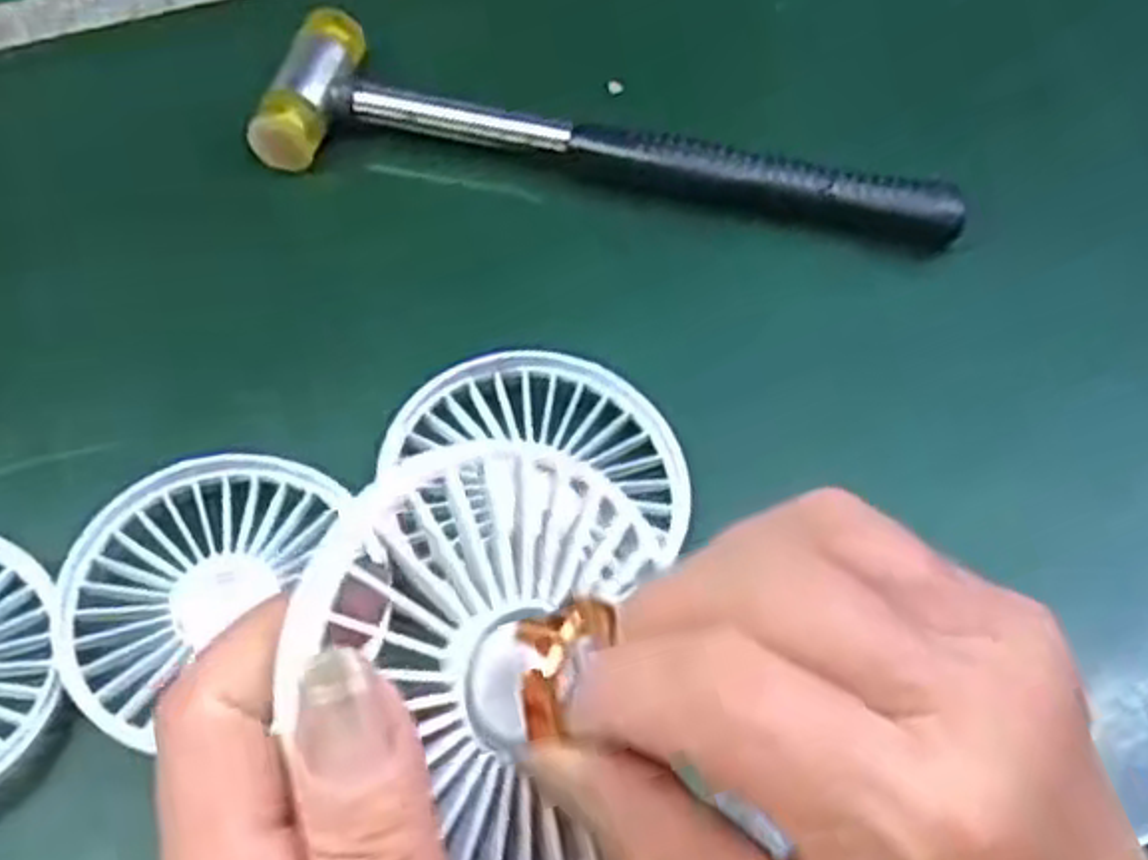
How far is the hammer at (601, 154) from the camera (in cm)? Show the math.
Edge pixels: (249, 118), (966, 208)
Actual size across the line of sight ≈ 25.4 cm
Size in the image = sqrt((966 - 249)^2 + (208 - 118)^2) = 723 px
Focal length ≈ 1260 px
Depth = focal length * actual size / size in the image = 1260 * 25.4 / 723 = 44.3 cm
